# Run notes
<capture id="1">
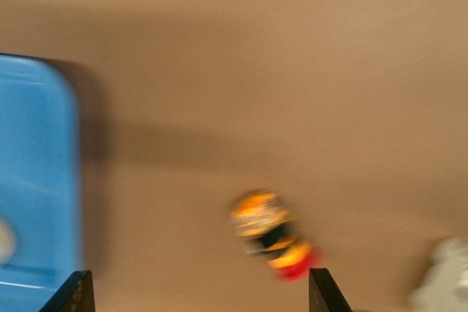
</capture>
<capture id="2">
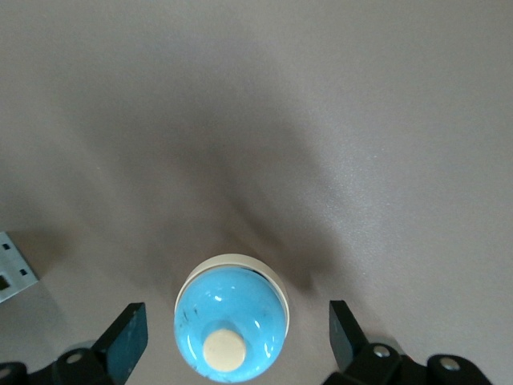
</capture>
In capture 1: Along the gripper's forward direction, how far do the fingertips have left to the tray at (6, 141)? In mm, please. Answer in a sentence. The gripper's remaining advance to be level with the tray at (6, 141) is 170 mm.
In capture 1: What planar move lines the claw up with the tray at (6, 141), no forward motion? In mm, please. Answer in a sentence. The planar move that aligns the end effector with the tray at (6, 141) is 184 mm left and 42 mm up.
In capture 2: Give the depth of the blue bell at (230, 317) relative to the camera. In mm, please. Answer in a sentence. The blue bell at (230, 317) lies at roughly 142 mm from the camera.
